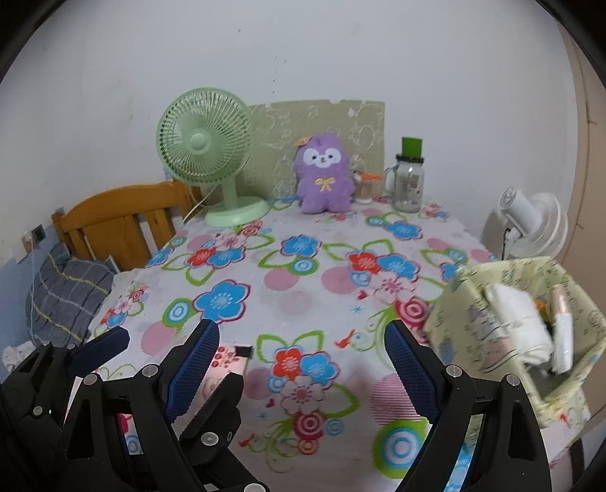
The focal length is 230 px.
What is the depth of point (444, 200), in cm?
64.1
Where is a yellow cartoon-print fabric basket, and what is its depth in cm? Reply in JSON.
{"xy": [464, 330], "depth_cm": 15.1}
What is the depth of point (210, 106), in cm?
34.9
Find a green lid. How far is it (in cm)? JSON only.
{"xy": [411, 145], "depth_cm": 44.8}
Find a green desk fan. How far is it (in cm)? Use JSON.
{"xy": [205, 132], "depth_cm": 36.8}
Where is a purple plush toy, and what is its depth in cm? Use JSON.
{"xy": [327, 187], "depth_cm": 51.6}
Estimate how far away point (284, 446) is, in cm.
14.9
